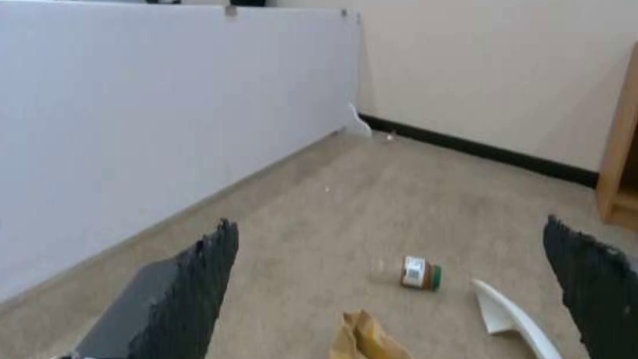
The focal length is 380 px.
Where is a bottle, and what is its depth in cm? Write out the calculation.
Position in the image: (415, 274)
Opposite edges: (402, 270), (441, 277)
Size in pixels = sqrt((441 - 402)**2 + (277 - 270)**2) = 40 px
Physical size ~ 9.4 cm
Depth = focal length * physical size / size in pixels = 380 * 9.4 / 40 = 89.3 cm
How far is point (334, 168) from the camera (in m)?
1.46
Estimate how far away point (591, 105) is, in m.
1.49
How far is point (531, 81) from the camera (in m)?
1.56
